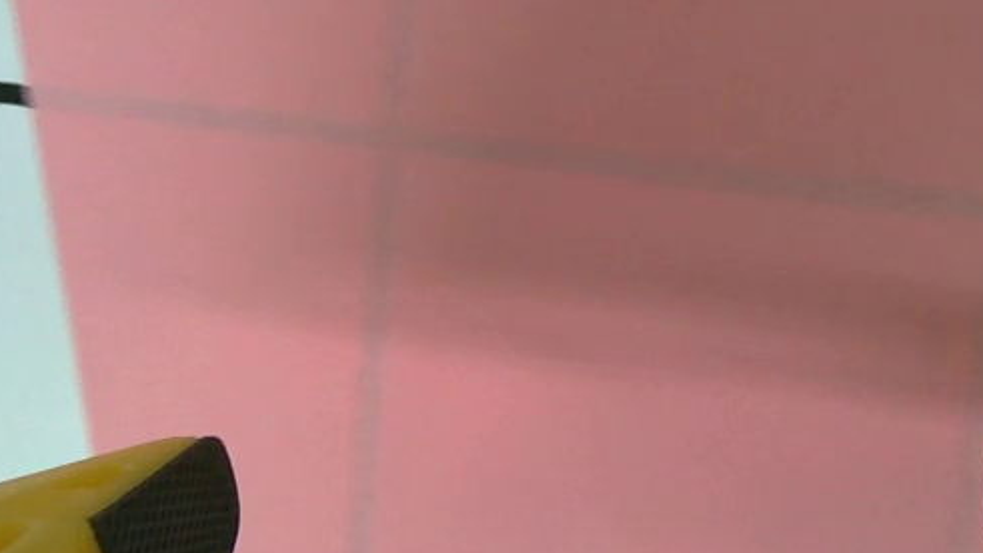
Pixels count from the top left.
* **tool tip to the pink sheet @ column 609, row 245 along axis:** 4.4cm.
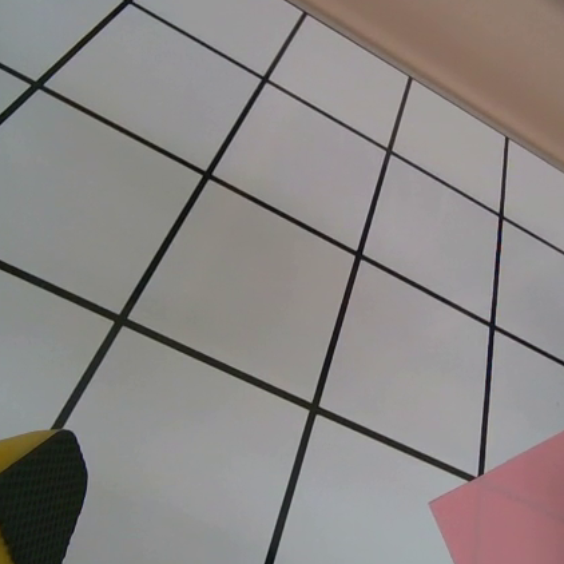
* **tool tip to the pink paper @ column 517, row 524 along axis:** 11.7cm.
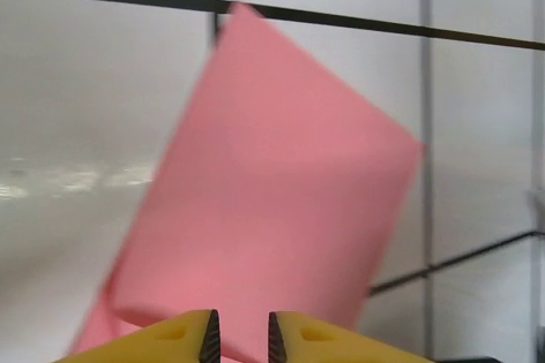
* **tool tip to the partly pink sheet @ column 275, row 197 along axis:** 5.7cm.
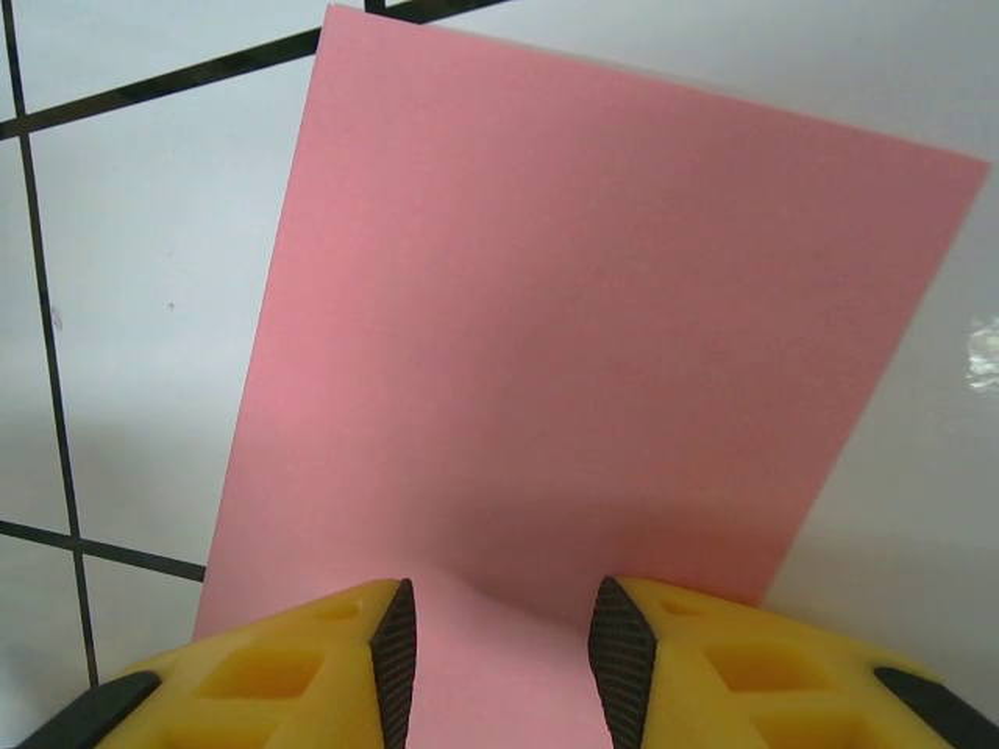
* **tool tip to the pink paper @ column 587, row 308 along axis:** 1.5cm.
